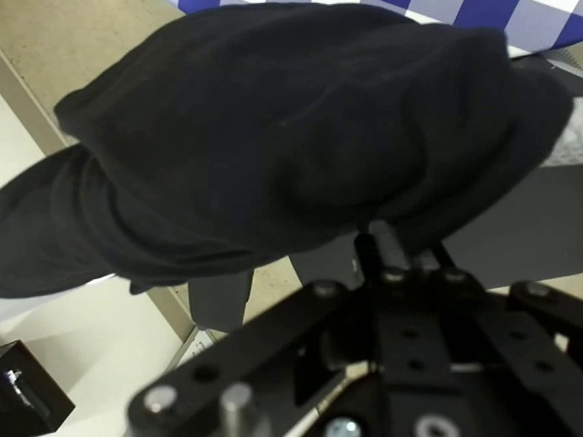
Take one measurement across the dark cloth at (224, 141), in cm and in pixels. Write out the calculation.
Real size ≈ 19.0 cm
Edge pixels: (29, 169), (568, 94)
Size in the image = √((568 - 29)² + (169 - 94)²) = 544 px
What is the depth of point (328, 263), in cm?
87.9
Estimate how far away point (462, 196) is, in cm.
14.3
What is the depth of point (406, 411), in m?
0.075
